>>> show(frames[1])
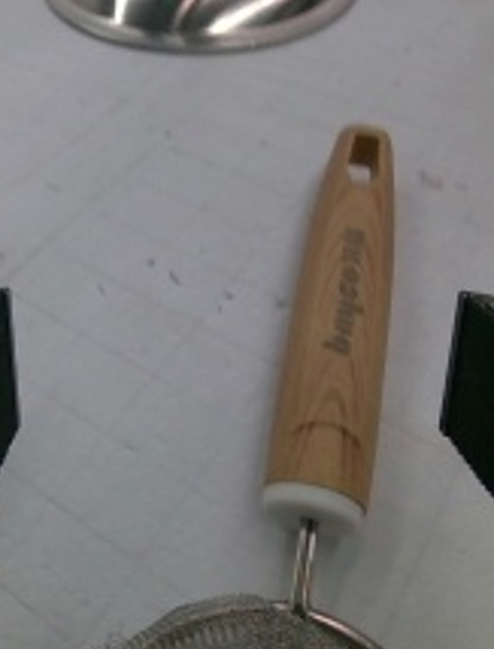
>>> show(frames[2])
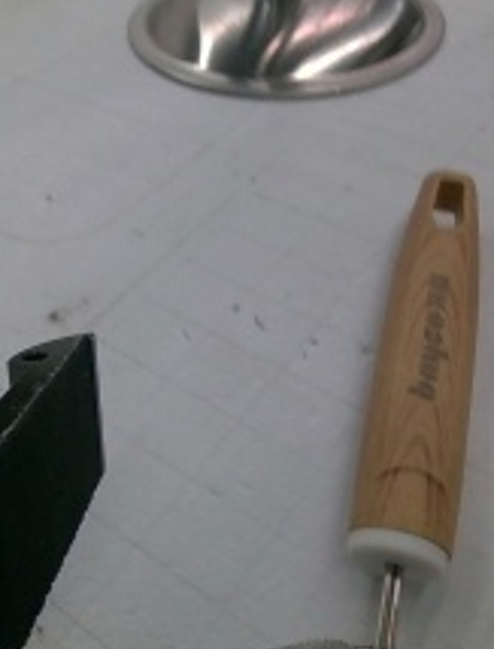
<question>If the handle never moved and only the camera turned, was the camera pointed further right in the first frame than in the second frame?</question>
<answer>yes</answer>
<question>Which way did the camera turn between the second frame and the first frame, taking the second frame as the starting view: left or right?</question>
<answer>right</answer>
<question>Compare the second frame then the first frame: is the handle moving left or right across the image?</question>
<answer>left</answer>
